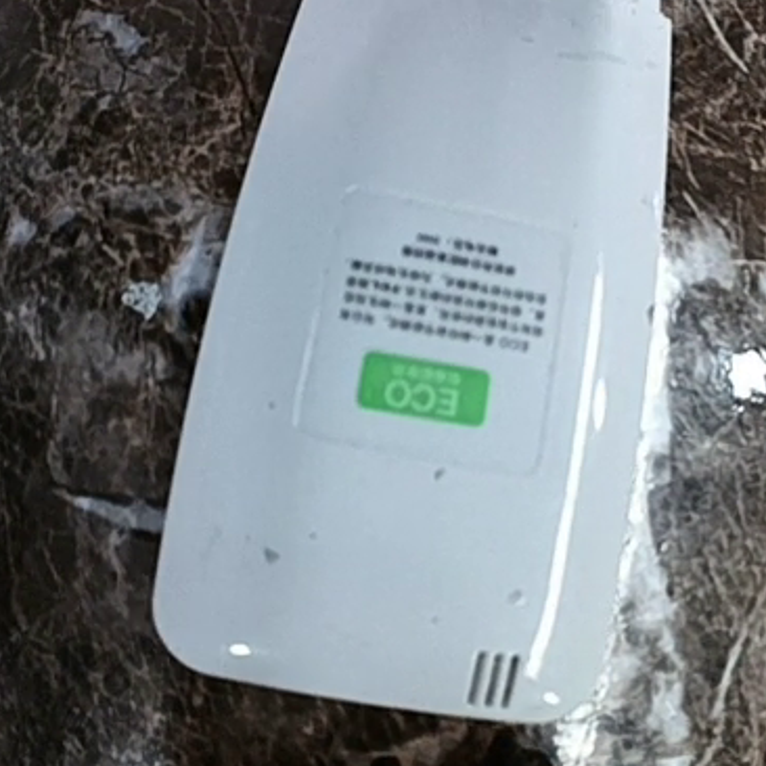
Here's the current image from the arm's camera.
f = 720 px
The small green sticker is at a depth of 8 cm.
